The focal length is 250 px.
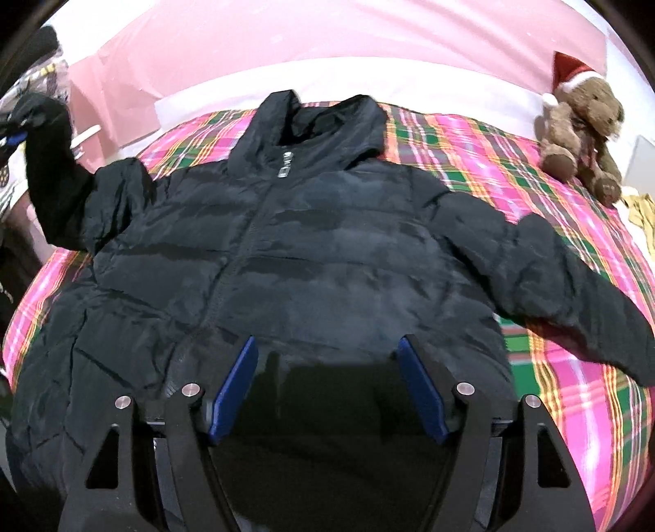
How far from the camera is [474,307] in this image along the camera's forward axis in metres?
0.174

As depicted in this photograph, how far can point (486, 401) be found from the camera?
0.202 feet

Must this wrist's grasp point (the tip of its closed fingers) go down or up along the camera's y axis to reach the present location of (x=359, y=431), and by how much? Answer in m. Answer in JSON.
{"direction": "down", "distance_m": 0.052}

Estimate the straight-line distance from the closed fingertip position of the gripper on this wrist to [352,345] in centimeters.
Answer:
3.5

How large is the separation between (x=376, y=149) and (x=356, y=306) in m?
0.244

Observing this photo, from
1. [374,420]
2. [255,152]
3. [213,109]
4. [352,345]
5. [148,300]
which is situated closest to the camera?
[374,420]

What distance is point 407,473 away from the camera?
10.1 centimetres

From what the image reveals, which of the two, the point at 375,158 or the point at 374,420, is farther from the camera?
the point at 375,158

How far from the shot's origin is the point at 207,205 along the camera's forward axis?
0.285 metres

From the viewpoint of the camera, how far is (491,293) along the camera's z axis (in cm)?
18.6

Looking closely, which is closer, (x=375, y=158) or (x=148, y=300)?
(x=148, y=300)

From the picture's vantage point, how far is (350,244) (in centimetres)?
22.5

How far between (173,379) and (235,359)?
92 mm

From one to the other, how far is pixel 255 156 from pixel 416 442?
0.387 m

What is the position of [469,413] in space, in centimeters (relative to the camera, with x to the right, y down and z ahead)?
(4.3, 4.2, 5.8)

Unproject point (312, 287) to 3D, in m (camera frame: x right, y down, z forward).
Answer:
(-0.010, 0.010, 0.194)

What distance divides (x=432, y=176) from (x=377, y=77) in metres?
0.510

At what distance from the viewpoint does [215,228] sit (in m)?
0.255

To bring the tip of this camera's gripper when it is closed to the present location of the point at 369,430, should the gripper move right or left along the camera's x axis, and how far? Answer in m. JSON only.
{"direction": "right", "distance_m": 0.024}

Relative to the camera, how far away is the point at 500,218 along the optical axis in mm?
237

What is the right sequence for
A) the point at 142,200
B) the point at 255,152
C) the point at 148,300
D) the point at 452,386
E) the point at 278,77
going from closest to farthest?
the point at 452,386 < the point at 148,300 < the point at 142,200 < the point at 255,152 < the point at 278,77

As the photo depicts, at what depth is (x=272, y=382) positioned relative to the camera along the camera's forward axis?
0.467 ft

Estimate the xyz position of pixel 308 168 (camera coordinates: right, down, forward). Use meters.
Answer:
(-0.024, -0.142, 0.315)

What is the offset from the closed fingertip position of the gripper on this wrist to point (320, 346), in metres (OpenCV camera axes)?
(-0.004, 0.010, 0.030)

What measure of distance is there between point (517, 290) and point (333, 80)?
2.393ft

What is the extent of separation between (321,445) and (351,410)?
0.089 feet

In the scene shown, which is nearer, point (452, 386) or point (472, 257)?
point (452, 386)
